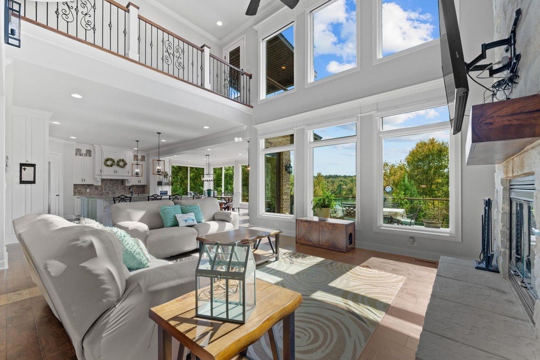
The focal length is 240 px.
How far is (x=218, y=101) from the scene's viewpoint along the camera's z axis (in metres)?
5.65

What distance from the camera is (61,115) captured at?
5601 mm

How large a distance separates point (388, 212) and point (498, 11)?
307 centimetres

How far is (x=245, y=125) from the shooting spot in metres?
6.55

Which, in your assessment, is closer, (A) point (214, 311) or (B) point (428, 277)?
(A) point (214, 311)

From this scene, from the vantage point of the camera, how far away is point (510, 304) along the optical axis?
1.46 metres

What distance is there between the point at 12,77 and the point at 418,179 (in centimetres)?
646

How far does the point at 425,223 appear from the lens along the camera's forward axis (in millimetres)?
3979

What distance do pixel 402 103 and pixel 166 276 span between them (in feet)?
14.3

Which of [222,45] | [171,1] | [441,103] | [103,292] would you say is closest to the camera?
[103,292]

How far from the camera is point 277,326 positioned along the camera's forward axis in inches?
77.7

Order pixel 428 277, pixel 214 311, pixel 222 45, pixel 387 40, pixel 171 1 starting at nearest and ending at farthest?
pixel 214 311 → pixel 428 277 → pixel 387 40 → pixel 171 1 → pixel 222 45

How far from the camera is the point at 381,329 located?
1.94m

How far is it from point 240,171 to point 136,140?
5.22 metres

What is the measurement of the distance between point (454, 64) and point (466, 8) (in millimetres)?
3785

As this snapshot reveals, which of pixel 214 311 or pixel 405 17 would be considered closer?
pixel 214 311

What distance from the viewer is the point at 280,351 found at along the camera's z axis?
5.42ft

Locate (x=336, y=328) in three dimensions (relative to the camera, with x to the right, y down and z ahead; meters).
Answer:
(0.55, 1.22, 1.96)

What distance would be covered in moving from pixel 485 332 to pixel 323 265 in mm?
2334

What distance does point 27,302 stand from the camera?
2.46 meters

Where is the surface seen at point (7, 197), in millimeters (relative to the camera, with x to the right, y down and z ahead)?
(-5124, 345, 4889)

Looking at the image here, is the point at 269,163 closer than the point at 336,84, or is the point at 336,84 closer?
the point at 336,84

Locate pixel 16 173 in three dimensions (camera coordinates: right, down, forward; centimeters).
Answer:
(-506, -12, 502)
